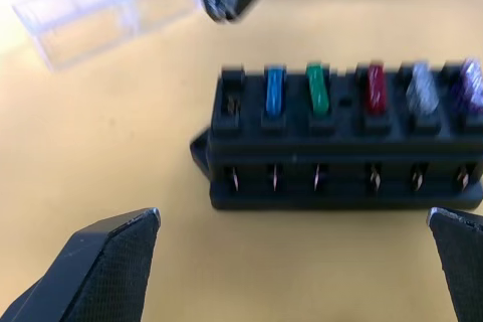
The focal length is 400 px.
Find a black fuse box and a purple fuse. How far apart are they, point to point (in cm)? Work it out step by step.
Black fuse box: at (351, 156), depth ~ 12.9 cm
Purple fuse: at (474, 96), depth ~ 12.2 cm
Difference in the image plane ~ 4.1 cm
Depth difference = 12.9 - 12.2 = 0.7 cm
Total distance = sqrt(difference in the image plane**2 + depth difference**2) = sqrt(4.1**2 + 0.7**2) = 4.2 cm
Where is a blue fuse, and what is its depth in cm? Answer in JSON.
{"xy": [275, 75], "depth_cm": 13.8}
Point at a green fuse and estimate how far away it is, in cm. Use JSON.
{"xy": [313, 70], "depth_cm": 13.5}
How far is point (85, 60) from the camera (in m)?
0.210
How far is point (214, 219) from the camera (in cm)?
14.5
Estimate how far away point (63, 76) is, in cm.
20.4
